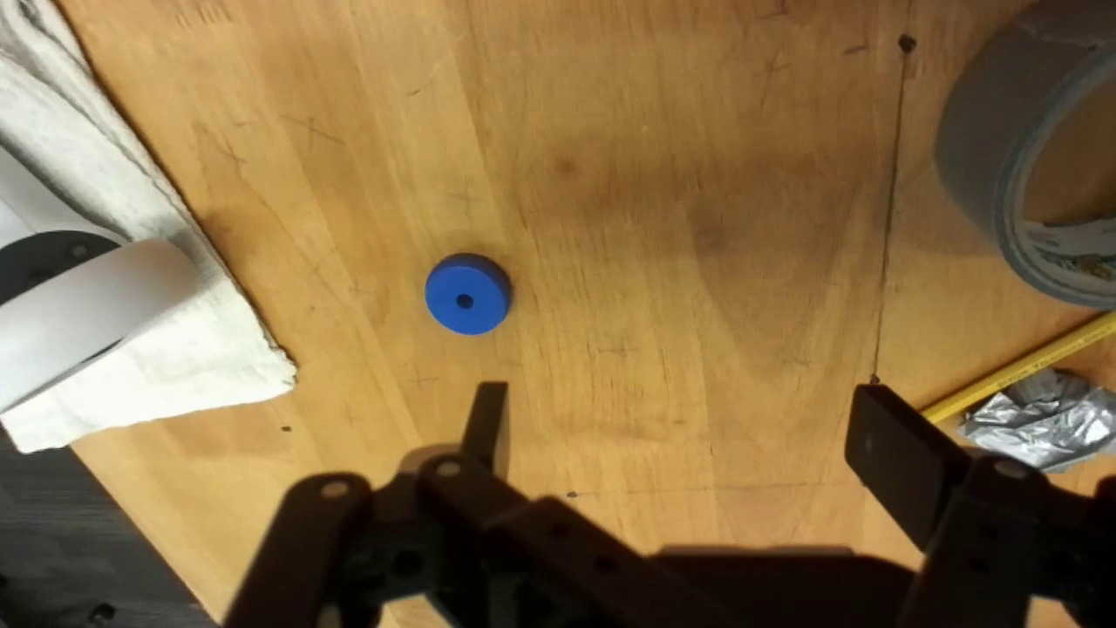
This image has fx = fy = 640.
Prompt: Before I do anything, I need to know how wide the blue disc at pixel (466, 282) is.
Response: 3.7 cm.

Prompt: The white cloth at pixel (203, 363) and the blue disc at pixel (466, 282): which one is nearer to the camera?
Response: The blue disc.

Prompt: Report the point-to-point distance between the white cloth at pixel (203, 363) and the blue disc at pixel (466, 282).
Response: 15.1 cm.

